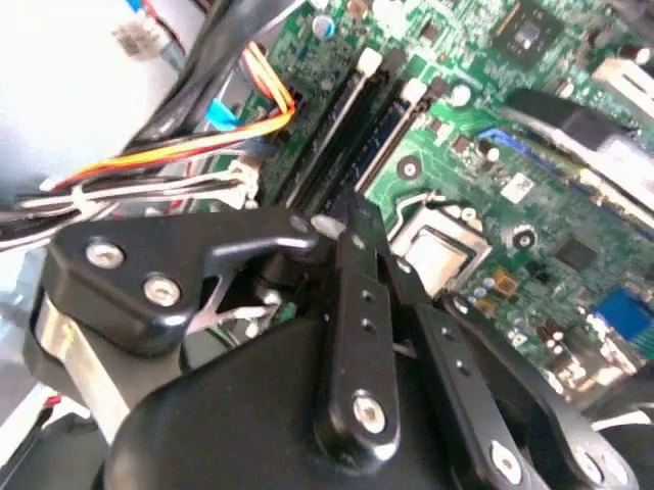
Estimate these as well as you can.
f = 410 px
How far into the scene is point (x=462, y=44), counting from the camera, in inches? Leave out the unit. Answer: 6.6
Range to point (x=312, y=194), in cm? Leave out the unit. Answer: 19.2
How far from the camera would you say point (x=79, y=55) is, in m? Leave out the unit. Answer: 0.184
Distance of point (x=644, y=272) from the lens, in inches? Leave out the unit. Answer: 8.7
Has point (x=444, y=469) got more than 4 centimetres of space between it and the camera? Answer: Yes.
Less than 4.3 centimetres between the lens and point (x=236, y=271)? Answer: No.
